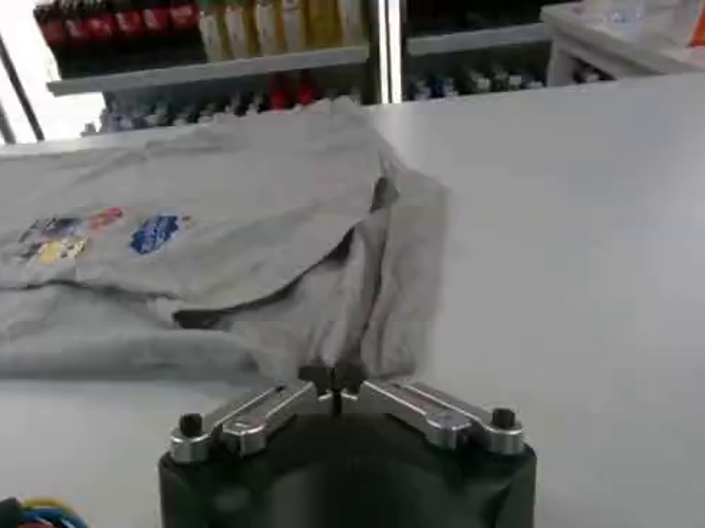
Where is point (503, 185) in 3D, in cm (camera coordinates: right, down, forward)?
(11.9, -6.2, 38.7)

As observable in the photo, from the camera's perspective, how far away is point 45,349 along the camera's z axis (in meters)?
0.253

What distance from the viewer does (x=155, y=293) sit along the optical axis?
294mm

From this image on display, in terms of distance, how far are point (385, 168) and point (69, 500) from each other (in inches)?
12.97

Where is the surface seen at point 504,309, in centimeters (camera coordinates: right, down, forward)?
(8.3, 2.5, 26.6)

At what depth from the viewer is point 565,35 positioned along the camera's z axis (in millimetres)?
1011

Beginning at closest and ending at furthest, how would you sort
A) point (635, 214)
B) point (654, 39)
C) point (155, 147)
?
1. point (635, 214)
2. point (155, 147)
3. point (654, 39)

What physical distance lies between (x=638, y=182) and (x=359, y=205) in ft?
0.697

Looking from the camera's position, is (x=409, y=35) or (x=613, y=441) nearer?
(x=613, y=441)

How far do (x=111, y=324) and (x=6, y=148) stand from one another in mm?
480

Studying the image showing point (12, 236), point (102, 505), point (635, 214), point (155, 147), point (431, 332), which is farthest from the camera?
point (155, 147)

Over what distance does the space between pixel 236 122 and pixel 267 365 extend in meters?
0.413

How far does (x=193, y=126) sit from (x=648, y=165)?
48.7cm

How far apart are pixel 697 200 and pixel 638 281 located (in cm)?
12.0

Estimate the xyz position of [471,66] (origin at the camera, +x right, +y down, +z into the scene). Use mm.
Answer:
(341, -568, 1404)

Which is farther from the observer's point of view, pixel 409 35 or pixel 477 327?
pixel 409 35

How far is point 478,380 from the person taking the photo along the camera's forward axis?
8.90 inches

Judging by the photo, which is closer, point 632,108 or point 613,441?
point 613,441

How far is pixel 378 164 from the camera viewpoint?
1.384 feet

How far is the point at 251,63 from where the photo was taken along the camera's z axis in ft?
4.039

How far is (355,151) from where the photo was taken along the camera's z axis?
18.01 inches

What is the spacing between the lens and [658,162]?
1.310ft

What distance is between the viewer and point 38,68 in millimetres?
1810
